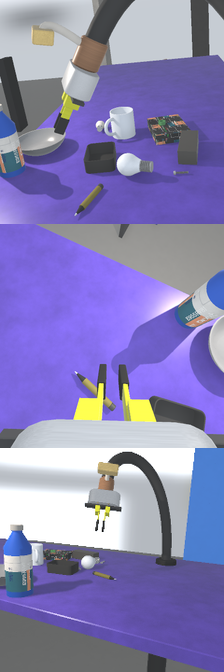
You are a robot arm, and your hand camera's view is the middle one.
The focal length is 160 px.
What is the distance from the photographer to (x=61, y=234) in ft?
4.212

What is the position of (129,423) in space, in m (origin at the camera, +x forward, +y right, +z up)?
(0.072, 0.008, -0.040)

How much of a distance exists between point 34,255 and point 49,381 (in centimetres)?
29.4

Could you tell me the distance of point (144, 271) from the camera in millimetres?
1286

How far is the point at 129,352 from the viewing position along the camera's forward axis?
1.103 ft

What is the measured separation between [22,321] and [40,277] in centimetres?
11.1

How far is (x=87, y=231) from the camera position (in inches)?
51.91

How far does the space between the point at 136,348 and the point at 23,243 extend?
1.205 feet

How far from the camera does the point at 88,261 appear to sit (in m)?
0.378

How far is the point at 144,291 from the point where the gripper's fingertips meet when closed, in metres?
0.268

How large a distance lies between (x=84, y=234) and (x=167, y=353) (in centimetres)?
136.1

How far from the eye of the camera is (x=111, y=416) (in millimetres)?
302

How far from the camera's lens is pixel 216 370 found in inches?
13.71

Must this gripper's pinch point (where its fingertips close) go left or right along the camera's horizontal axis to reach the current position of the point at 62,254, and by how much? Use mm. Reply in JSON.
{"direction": "left", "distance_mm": 120}

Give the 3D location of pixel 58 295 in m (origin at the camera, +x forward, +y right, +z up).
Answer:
(0.349, -0.122, 0.091)

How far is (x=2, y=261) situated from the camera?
1.160 ft

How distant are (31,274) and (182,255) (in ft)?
4.633

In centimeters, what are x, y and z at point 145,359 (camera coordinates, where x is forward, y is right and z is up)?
(33.6, 7.2, -5.0)

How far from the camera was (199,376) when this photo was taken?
1.118ft

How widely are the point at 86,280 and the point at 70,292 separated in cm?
4.9
